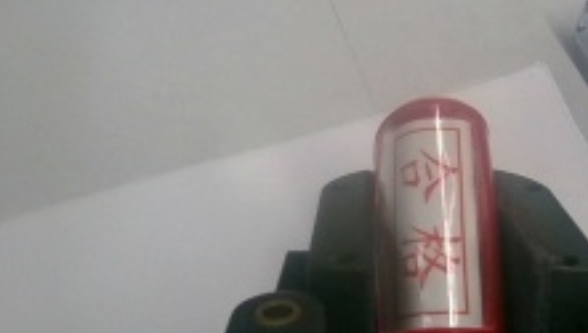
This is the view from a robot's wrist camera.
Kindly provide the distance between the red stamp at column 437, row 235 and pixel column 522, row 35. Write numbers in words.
eleven centimetres
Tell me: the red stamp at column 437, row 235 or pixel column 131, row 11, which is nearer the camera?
the red stamp at column 437, row 235
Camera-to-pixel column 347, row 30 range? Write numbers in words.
seventeen centimetres
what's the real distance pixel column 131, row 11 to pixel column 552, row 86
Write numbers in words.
thirteen centimetres
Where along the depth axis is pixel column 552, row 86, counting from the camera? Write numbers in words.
fifteen centimetres
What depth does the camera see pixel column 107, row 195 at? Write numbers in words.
fifteen centimetres
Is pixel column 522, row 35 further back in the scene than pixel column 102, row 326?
yes
